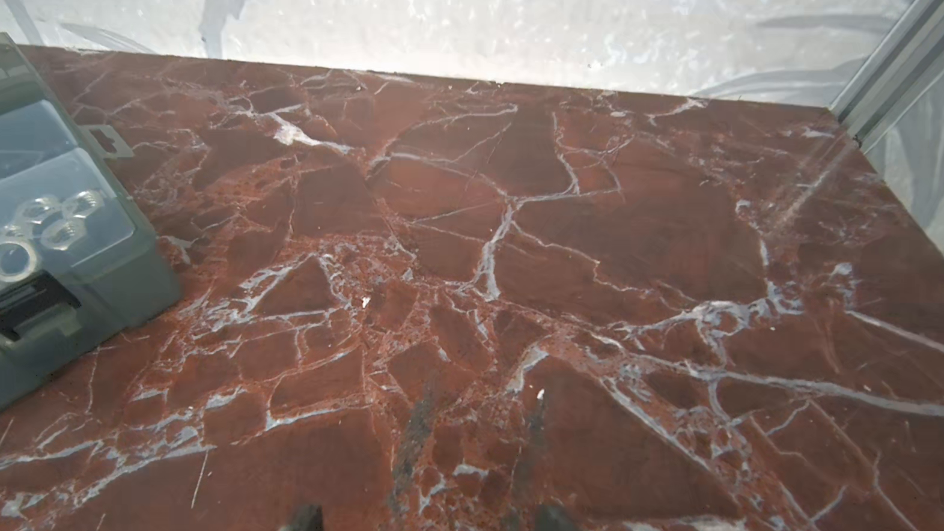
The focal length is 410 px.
Operator: What's the forward offset of the silver nut at 63,232 from the fingertips along the tool axis, in centimeters?
Robot: Around 14.9 centimeters
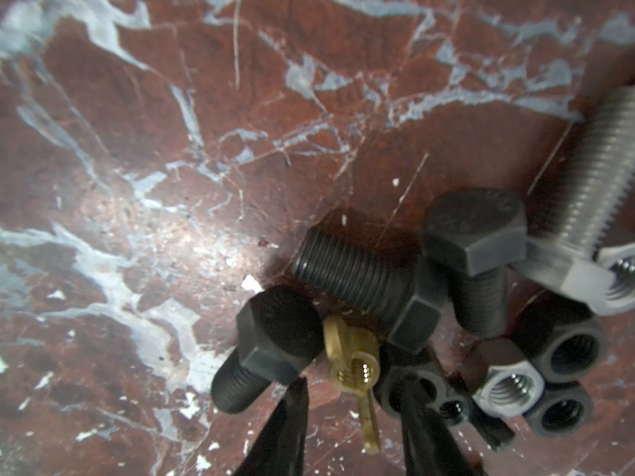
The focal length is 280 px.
Operator: What's the forward offset of the silver nut at 503,379 from the fingertips along the tool axis, in centimeters?
Robot: Around 0.5 centimeters
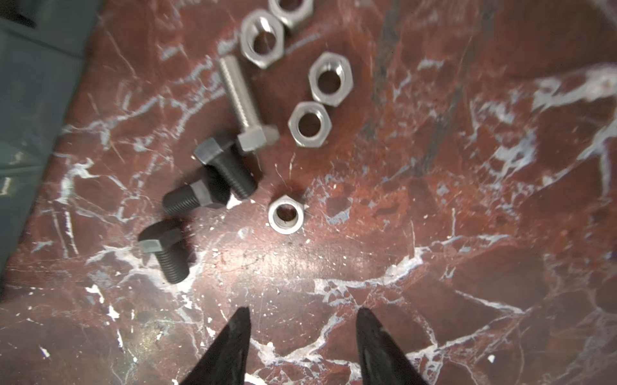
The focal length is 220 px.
Operator: What's the forward offset of the longer silver bolt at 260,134 from the fingertips along the tool axis, in centimeters?
Robot: Around 5.9 centimeters
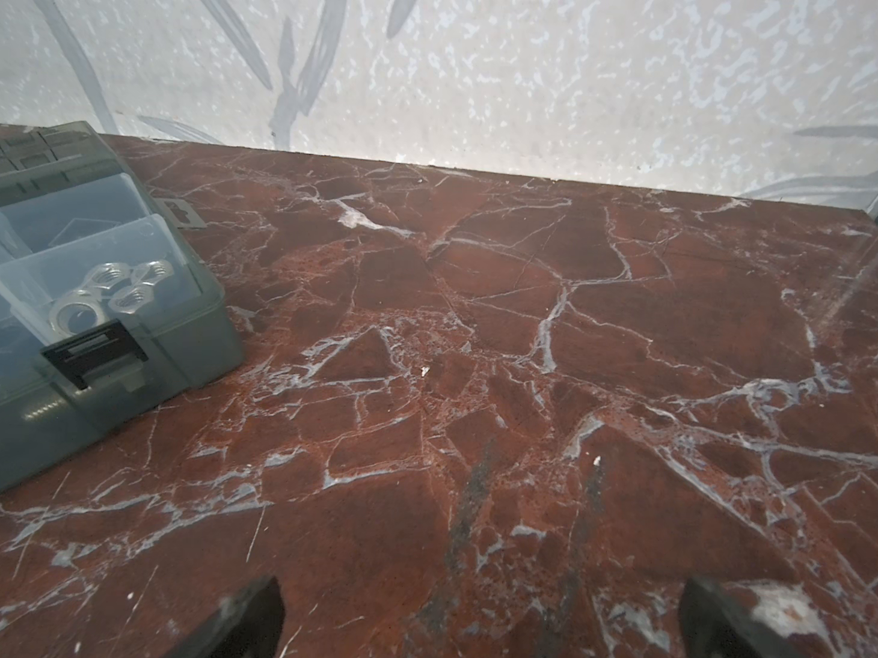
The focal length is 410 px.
Operator: What's the forward offset of the silver nut at 107,276 from the fingertips along the tool axis, in centimeters?
Robot: Around 14.8 centimeters
